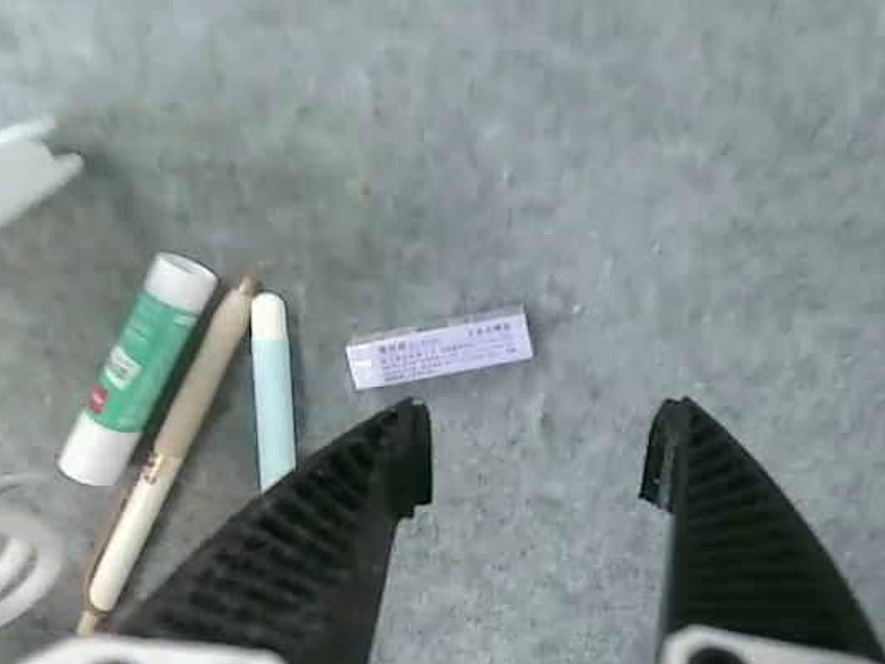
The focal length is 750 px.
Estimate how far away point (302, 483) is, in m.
0.11
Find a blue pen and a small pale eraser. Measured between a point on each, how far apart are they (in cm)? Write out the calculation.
Blue pen: at (271, 367), depth ≈ 24.8 cm
Small pale eraser: at (487, 339), depth ≈ 25.2 cm
Gap in the image plane ≈ 7.2 cm
Depth gap = 25.2 - 24.8 = 0.4 cm
Straight-line distance = sqrt(gap in the image plane^2 + depth gap^2) = sqrt(7.2^2 + 0.4^2) = 7.2 cm
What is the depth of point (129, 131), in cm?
25.1
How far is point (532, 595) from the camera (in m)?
0.27
